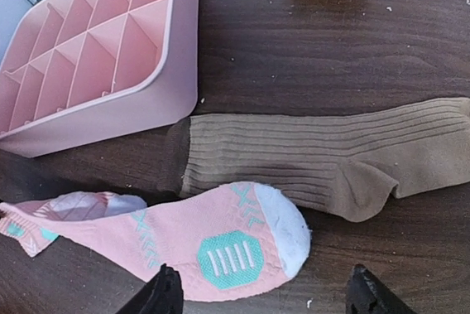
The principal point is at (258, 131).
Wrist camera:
1. From the gripper camera's point of view, where exactly is the sock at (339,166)? Please answer with x, y, z in centimetres using the axes x right, y down, z forward.
[6.5, 2.7, 21.5]
